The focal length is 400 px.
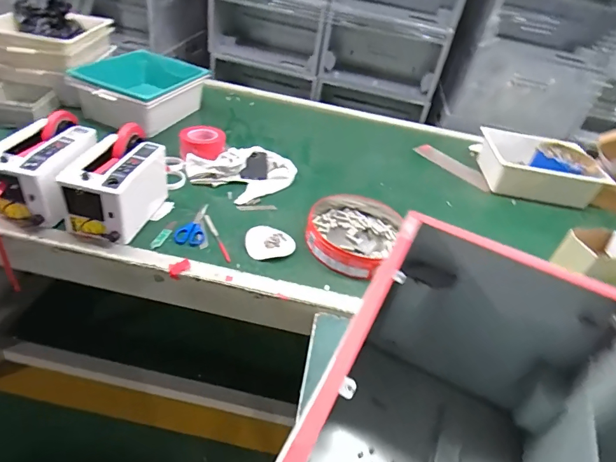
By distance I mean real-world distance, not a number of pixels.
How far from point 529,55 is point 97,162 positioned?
1.511 m

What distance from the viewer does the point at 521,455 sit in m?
0.619

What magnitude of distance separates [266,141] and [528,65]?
102.8cm

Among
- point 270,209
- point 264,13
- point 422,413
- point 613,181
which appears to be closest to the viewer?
point 422,413

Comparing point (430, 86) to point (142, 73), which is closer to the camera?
point (142, 73)

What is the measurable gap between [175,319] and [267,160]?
0.723 meters

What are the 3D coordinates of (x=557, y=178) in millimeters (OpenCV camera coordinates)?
(734, -154, 1168)

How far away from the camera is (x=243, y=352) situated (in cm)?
164.6

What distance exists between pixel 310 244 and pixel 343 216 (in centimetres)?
15.2

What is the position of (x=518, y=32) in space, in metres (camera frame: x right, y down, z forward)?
(0.757, -0.714, 1.430)

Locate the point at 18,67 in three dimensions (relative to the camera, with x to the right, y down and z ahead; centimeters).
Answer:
(-89.2, -50.3, 122.6)

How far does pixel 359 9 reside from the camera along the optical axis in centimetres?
155.2

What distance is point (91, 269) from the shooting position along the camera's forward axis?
84.6 centimetres

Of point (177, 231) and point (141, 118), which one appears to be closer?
point (177, 231)

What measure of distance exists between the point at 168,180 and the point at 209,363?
0.899 meters

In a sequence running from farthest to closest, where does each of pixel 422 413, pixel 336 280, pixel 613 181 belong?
pixel 613 181 > pixel 336 280 > pixel 422 413

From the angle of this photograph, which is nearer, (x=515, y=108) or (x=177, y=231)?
(x=177, y=231)

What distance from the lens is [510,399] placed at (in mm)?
645

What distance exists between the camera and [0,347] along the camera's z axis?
1.300m

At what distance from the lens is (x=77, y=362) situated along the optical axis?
130.4cm

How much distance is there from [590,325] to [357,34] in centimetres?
148.0

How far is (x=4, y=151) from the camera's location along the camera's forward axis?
2.701 feet

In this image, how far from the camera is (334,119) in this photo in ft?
5.027
